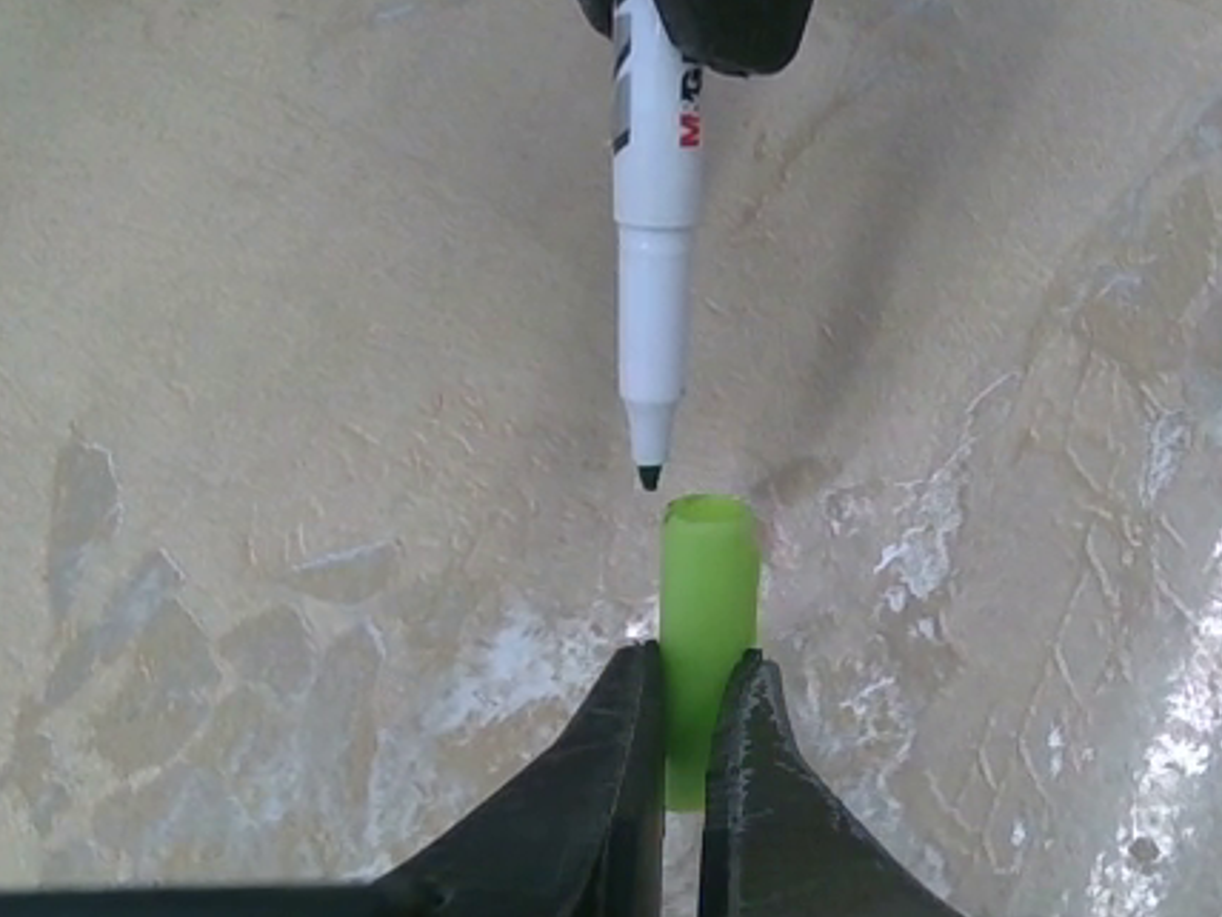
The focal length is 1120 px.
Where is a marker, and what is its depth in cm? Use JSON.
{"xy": [655, 84], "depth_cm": 11.7}
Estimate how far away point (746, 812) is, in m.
0.092
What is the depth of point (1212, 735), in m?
0.182
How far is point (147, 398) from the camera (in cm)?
21.1
